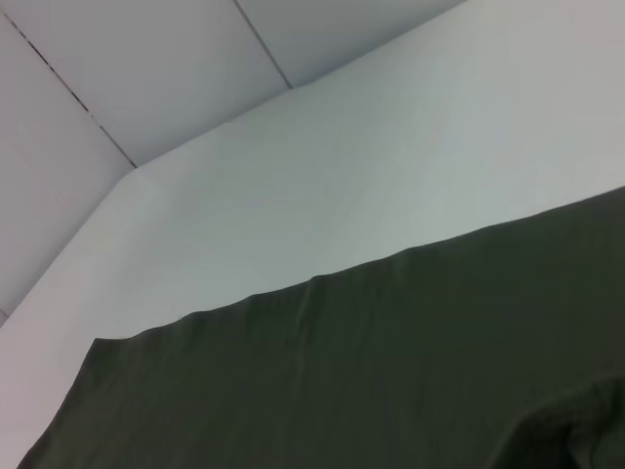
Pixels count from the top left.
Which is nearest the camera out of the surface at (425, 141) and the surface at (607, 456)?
the surface at (607, 456)

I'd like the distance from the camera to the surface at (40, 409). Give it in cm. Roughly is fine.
61 centimeters

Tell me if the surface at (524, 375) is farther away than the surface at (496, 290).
no

